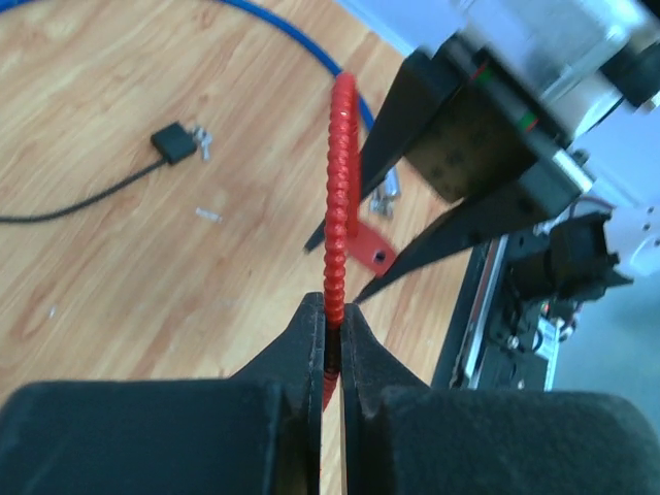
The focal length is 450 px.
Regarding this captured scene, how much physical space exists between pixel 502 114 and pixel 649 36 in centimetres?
5.9

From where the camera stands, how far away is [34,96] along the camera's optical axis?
40.8 centimetres

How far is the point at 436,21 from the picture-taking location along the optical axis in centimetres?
67.4

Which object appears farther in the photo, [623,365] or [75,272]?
[623,365]

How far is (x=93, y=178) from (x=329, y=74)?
0.312 meters

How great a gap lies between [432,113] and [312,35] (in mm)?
468

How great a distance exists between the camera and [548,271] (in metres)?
0.522

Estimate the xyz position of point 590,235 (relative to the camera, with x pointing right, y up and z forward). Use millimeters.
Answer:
(275, 13, 463)

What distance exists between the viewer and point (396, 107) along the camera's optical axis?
0.599 ft

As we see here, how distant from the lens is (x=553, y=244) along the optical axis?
0.499 metres

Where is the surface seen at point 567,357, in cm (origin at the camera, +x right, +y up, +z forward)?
(31.7, -14.6, 58.4)

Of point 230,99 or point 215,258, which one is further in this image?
point 230,99

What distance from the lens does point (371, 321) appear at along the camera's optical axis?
0.480m

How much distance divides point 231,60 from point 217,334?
31.2 cm

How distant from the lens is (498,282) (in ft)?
1.863

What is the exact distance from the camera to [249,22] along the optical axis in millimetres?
541

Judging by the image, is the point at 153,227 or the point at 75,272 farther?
the point at 153,227

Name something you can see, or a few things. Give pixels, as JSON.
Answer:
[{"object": "cable", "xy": [341, 186]}]
